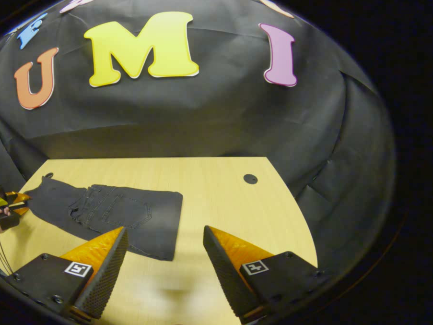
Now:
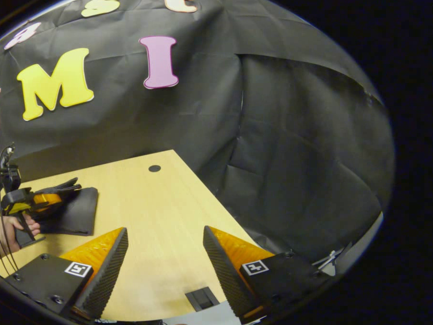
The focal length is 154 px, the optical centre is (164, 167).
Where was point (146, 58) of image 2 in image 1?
[267, 46]
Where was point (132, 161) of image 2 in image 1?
[221, 161]
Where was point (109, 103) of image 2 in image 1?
[218, 85]
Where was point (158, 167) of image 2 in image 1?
[255, 179]
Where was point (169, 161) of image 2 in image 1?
[265, 172]
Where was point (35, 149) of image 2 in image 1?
[101, 125]
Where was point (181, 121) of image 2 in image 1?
[286, 128]
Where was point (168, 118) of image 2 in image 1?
[277, 121]
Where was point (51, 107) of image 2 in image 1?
[134, 74]
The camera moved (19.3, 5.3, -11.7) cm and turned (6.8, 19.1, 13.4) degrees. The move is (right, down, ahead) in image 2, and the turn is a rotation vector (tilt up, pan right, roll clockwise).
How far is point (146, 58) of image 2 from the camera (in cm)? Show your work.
In image 1: (267, 46)
Lens distortion: too large to triangulate
Estimated depth ~ 49.9 cm
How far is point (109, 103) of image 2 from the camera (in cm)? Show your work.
In image 1: (218, 85)
Lens distortion: too large to triangulate
Estimated depth ~ 55.9 cm
